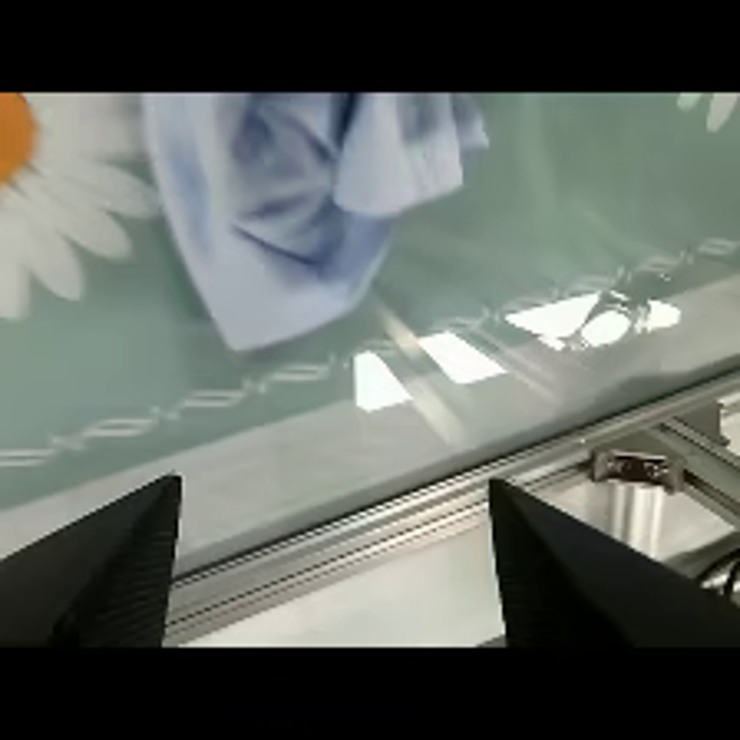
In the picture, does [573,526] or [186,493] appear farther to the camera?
[186,493]

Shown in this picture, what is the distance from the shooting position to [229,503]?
322 millimetres

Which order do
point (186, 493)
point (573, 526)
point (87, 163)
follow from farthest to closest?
point (186, 493) → point (87, 163) → point (573, 526)

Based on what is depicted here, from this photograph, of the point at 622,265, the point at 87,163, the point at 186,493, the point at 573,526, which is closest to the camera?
the point at 573,526

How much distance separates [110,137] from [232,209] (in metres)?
0.045

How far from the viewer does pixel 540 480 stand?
0.388 metres

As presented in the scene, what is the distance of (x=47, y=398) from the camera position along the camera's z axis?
27.3 centimetres

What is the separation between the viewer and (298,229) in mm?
286

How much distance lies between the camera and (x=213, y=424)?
30.5 centimetres

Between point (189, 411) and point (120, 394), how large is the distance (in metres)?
0.027

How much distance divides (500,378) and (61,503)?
0.193 meters

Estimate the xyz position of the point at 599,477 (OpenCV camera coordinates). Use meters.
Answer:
(0.125, 0.047, 0.389)

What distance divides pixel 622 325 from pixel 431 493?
0.122 metres

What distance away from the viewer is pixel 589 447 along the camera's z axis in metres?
0.391

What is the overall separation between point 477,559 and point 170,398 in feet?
0.614

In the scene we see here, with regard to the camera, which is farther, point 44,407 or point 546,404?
point 546,404

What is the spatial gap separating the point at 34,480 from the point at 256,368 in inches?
3.50

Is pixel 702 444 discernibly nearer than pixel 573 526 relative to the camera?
No

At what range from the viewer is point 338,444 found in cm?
33.4

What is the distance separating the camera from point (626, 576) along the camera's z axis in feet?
0.291

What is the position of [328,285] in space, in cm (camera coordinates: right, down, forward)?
(-0.6, -3.7, 30.1)

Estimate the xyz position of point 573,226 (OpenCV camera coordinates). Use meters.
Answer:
(0.098, -0.067, 0.340)

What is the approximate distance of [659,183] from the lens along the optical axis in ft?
1.148
